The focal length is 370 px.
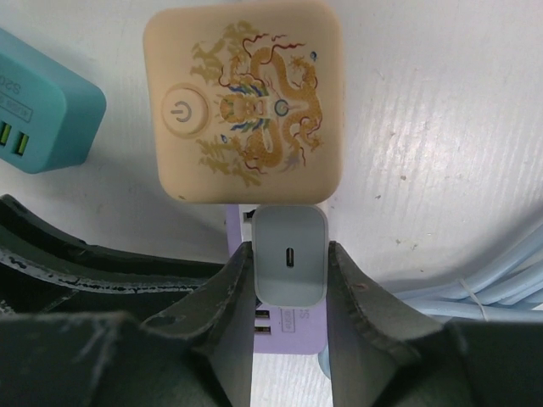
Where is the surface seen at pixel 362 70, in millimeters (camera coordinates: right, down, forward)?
(46, -67, 182)

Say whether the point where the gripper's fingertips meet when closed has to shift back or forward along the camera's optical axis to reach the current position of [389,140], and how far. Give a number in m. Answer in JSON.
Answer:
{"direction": "forward", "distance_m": 0.040}

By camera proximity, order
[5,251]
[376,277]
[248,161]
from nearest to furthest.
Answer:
[248,161], [5,251], [376,277]

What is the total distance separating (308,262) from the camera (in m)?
0.133

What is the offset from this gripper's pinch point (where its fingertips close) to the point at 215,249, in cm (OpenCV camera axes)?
(-4.2, 1.1, 7.3)

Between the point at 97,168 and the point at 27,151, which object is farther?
the point at 97,168

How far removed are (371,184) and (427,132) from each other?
3.9 cm

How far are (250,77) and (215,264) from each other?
120 millimetres

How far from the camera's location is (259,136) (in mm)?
104

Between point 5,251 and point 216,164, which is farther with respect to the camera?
point 5,251

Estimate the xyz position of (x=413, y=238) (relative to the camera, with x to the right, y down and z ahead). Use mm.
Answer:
(80, 19, 202)

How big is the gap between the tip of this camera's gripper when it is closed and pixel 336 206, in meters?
0.063

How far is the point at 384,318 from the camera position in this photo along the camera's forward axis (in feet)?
0.246

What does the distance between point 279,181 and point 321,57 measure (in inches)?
1.40

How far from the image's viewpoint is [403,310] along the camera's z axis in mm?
80

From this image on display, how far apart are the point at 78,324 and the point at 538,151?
214mm

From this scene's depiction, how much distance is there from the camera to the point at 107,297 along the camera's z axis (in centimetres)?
15.0

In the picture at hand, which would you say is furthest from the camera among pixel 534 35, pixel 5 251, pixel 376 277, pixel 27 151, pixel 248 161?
pixel 376 277

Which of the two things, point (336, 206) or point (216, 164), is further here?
point (336, 206)

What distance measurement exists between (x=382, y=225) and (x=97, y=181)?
0.166 meters

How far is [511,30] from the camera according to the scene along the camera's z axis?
16.6 centimetres

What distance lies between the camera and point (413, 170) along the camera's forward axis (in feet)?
0.628

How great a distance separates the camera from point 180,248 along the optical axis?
22.6 cm

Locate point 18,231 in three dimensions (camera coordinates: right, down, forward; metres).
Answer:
(-0.105, 0.011, 0.160)

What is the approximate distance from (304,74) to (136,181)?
5.88 inches

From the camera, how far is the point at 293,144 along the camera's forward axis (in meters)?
0.103

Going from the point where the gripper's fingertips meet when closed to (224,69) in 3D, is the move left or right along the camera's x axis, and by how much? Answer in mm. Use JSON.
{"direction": "left", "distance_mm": 21}
